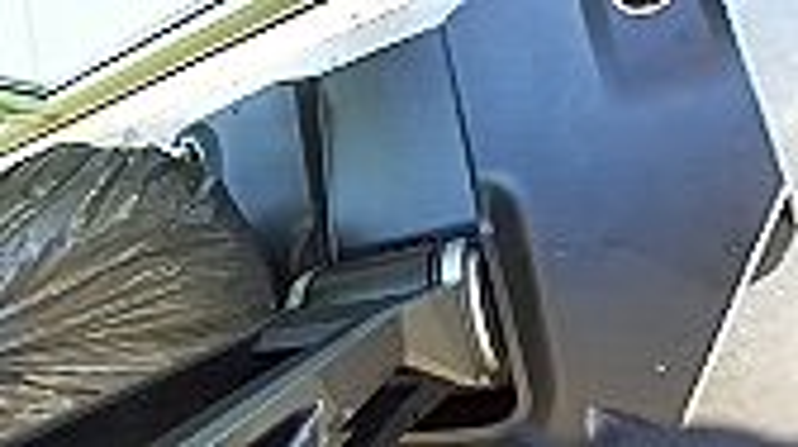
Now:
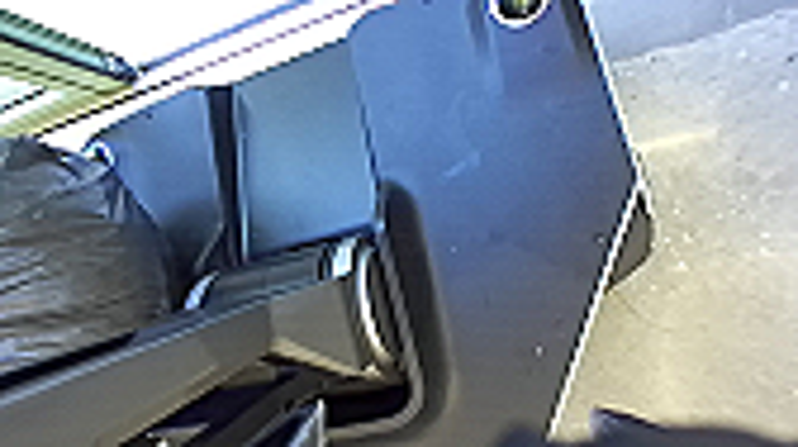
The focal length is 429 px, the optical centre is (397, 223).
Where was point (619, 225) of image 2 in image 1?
[762, 233]
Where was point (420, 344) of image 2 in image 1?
[529, 356]
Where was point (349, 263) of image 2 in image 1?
[458, 269]
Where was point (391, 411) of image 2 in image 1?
[500, 416]
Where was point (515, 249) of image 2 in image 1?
[634, 258]
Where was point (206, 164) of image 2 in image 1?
[294, 159]
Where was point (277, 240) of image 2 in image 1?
[368, 237]
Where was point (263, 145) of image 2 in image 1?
[350, 140]
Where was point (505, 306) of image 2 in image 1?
[622, 318]
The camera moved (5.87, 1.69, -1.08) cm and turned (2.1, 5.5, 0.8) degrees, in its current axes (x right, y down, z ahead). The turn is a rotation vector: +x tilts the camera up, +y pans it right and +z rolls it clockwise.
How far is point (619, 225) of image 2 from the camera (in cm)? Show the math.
Match in image 1: (762, 233)
Lens distortion: small
Without the rotation = (762, 233) rotated by (-2.1, -5.5, -0.8) degrees = (697, 243)
Disparity in x = 697 − 619 = 78 px
Pixels from centre = 697 − 397 = 300 px
Depth = (focal length × move right − pixels from centre × move ahead) ÷ disparity = (429 × 5.87 − 300 × (-1.08)) ÷ 78 = (2518.23 − (-324)) ÷ 78 = 2842.23 ÷ 78 = 36.4 cm
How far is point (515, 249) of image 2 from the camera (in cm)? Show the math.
Match in image 1: (634, 258)
Lens distortion: small
Without the rotation = (634, 258) rotated by (-2.1, -5.5, -0.8) degrees = (584, 269)
Disparity in x = 584 − 515 = 69 px
Pixels from centre = 584 − 397 = 187 px
Depth = (focal length × move right − pixels from centre × move ahead) ÷ disparity = (429 × 5.87 − 187 × (-1.08)) ÷ 69 = (2518.23 − (-201.96)) ÷ 69 = 2720.19 ÷ 69 = 39.4 cm
